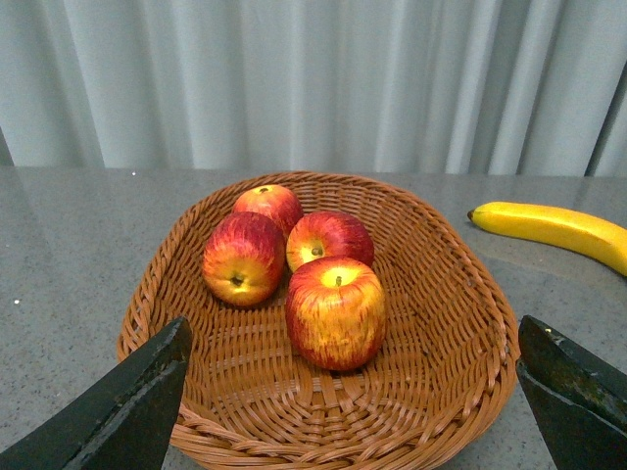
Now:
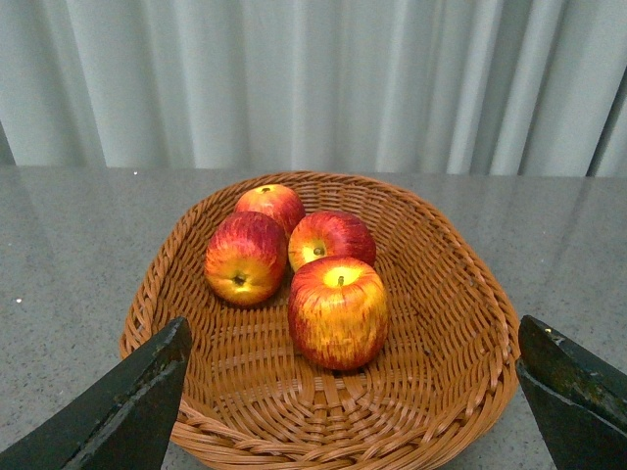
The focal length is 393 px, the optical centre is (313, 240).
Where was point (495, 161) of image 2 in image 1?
[493, 160]
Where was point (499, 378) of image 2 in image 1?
[496, 378]
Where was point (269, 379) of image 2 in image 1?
[267, 380]
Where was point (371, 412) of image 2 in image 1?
[369, 413]
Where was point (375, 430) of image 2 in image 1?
[373, 430]
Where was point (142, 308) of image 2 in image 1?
[139, 310]
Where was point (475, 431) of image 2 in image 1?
[472, 431]
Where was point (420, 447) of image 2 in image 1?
[417, 448]
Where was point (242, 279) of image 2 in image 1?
[240, 280]
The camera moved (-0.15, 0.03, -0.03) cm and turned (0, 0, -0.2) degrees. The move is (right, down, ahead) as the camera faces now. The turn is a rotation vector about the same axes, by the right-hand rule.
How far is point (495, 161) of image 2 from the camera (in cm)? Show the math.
Match in image 1: (493, 160)
Lens distortion: small
Without the rotation = (493, 160) rotated by (0, 0, 0.2) degrees = (493, 161)
Disparity in x = 493 − 495 = -2 px, too small to triangulate
Depth ≈ 65.2 cm
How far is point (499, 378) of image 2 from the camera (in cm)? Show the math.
Match in image 1: (496, 378)
Lens distortion: small
Without the rotation = (496, 378) rotated by (0, 0, 0.2) degrees = (496, 379)
Disparity in x = 496 − 499 = -3 px, too small to triangulate
Depth ≈ 19.7 cm
